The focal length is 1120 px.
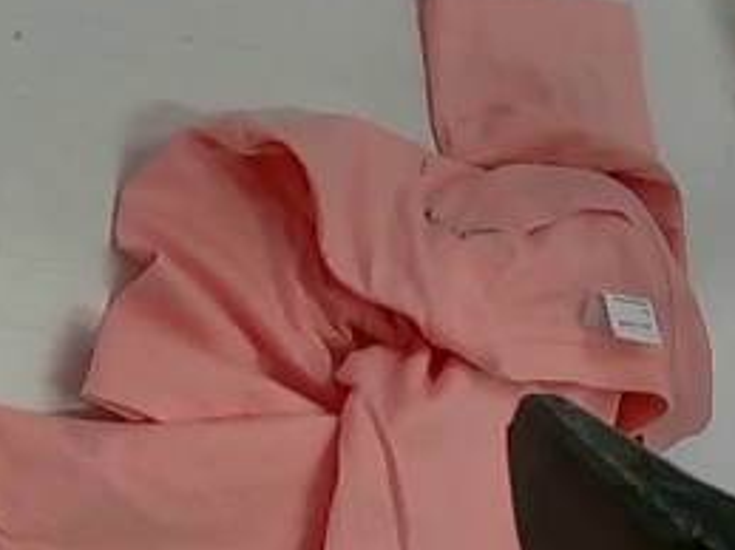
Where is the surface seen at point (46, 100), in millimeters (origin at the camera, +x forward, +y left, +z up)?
(369, 109, 59)

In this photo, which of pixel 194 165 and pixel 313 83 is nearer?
pixel 194 165

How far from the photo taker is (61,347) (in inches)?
14.15

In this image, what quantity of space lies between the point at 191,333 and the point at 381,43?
178mm

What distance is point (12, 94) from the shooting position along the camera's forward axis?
1.181 feet

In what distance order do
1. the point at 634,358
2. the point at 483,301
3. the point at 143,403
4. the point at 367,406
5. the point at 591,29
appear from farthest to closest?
the point at 591,29, the point at 634,358, the point at 483,301, the point at 367,406, the point at 143,403

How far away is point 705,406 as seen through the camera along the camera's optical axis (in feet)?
1.793

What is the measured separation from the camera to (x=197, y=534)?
360 mm

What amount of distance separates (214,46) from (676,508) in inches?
13.80

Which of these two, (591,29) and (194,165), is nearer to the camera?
(194,165)

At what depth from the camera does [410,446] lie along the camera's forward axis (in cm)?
40.0

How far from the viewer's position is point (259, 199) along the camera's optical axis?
0.415 meters

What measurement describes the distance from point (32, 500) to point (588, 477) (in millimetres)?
251

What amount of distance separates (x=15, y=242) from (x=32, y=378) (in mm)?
45

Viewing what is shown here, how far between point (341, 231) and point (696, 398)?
0.210 meters

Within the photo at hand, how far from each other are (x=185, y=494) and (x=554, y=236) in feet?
0.674

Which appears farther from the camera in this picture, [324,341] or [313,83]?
[313,83]

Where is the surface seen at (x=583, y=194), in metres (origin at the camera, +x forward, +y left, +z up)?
(0.500, -0.093, 0.035)

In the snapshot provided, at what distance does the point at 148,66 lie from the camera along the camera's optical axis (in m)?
0.402

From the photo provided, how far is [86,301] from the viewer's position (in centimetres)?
36.9

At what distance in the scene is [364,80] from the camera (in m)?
0.482

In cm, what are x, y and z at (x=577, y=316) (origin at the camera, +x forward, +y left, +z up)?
(47.8, -8.6, -1.7)

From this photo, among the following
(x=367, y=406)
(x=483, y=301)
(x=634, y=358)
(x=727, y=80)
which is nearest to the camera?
(x=367, y=406)
